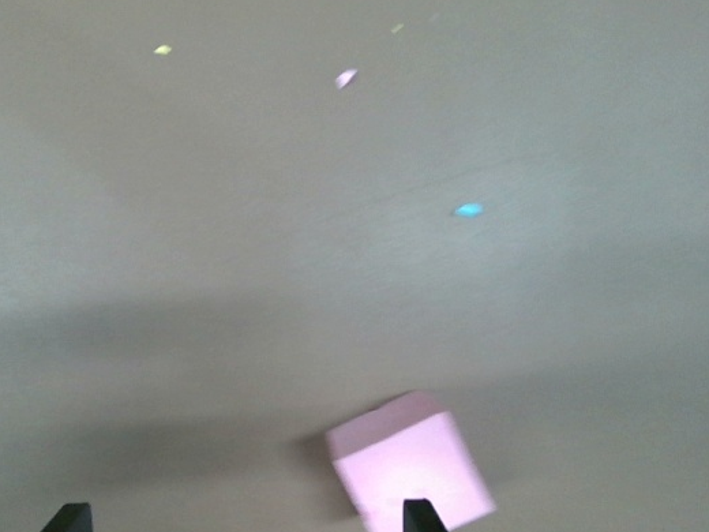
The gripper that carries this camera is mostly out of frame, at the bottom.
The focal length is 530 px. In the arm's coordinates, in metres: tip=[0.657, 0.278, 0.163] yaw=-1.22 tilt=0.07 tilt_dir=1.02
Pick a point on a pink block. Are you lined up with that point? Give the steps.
Pink block: pixel (400, 452)
Going straight down, the gripper lands at: (276, 394)
Error right in the picture ≈ 0.067 m
Error up in the picture ≈ -0.019 m
Picture right, in the arm's axes = (cos(yaw), sin(yaw)) = (cos(-1.22), sin(-1.22)) = (0.344, -0.939)
Picture up, in the arm's axes = (-sin(yaw), cos(yaw)) = (0.939, 0.344)
Move = error right × picture right + error up × picture up = 0.067 × (0.344, -0.939) + (-0.019) × (0.939, 0.344) = (0.005, -0.069) m
Goal = tip + move = (0.657, 0.278) + (0.005, -0.069) = (0.662, 0.209) m
Distance to move = √(0.005² + (-0.069)²) = 0.069 m
Lined up (within 0.02 m)? 0.069 ≥ 0.02, so no
